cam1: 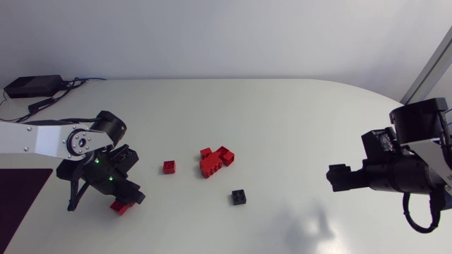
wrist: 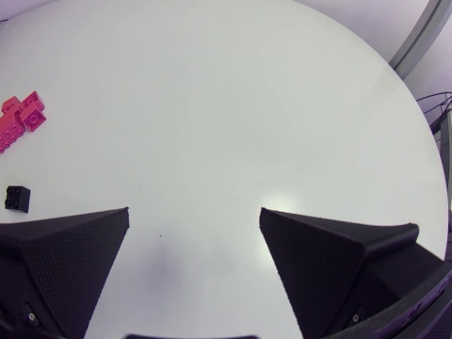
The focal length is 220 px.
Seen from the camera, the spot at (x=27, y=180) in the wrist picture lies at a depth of nineteen centimetres.
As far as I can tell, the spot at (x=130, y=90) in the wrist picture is twenty-six centimetres from the camera.
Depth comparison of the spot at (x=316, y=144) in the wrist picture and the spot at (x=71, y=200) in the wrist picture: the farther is the spot at (x=316, y=144) in the wrist picture.
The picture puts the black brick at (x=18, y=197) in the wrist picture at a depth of sixteen centimetres.
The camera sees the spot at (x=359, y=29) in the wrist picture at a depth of fifty-five centimetres.
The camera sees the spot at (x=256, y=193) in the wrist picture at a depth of twenty-four centimetres.
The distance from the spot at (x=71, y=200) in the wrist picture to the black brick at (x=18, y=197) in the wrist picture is eight centimetres.
